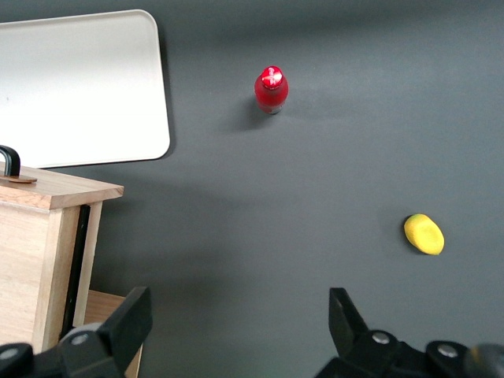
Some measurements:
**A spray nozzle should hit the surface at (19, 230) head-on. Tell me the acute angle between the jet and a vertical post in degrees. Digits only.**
3

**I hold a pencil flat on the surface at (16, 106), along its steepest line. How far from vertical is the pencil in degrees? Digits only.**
90

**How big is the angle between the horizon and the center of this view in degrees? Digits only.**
83

